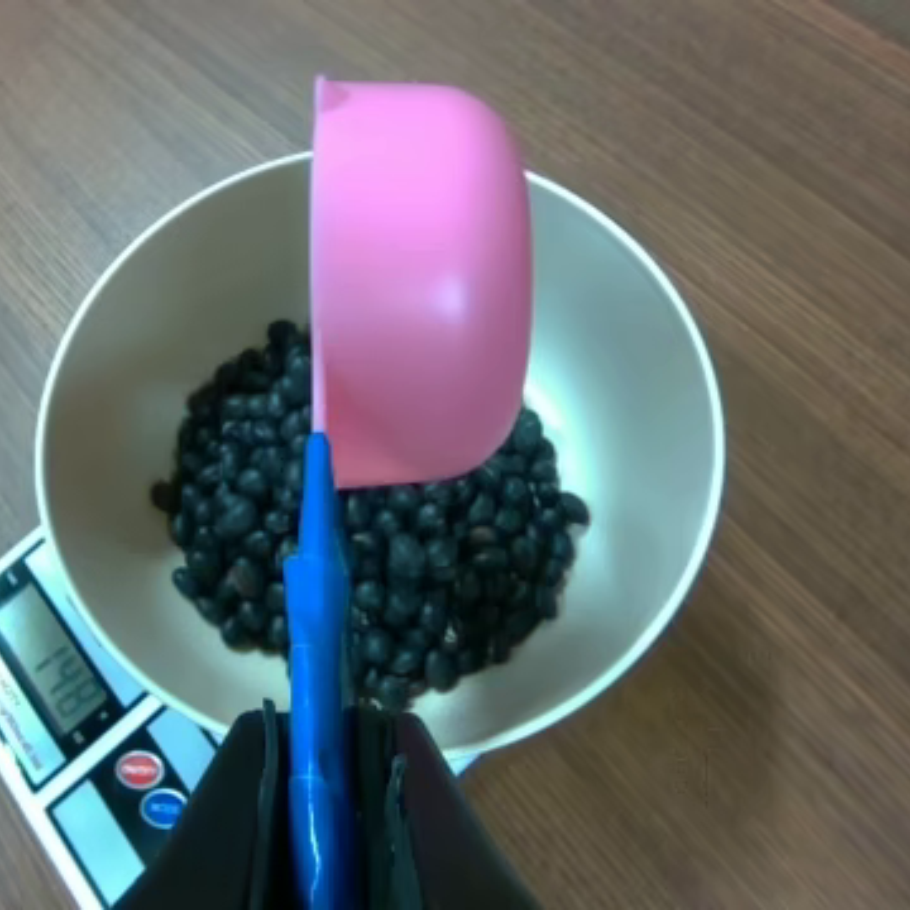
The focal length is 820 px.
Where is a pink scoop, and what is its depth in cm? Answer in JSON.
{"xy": [420, 193], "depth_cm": 12.2}
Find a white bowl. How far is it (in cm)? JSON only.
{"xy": [206, 279], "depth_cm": 24.8}
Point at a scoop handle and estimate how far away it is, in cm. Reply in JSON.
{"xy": [312, 570], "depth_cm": 9.0}
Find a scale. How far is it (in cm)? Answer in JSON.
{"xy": [99, 754], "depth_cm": 25.6}
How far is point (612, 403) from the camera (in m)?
0.237
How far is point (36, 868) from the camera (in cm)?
26.2
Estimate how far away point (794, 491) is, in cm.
28.8
